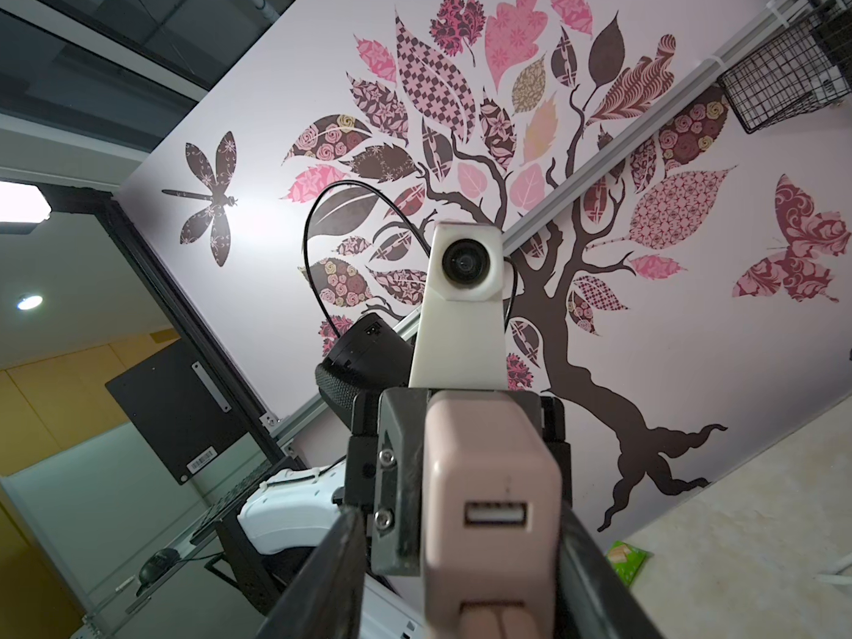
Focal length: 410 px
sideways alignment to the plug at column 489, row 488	6 millimetres to the right.
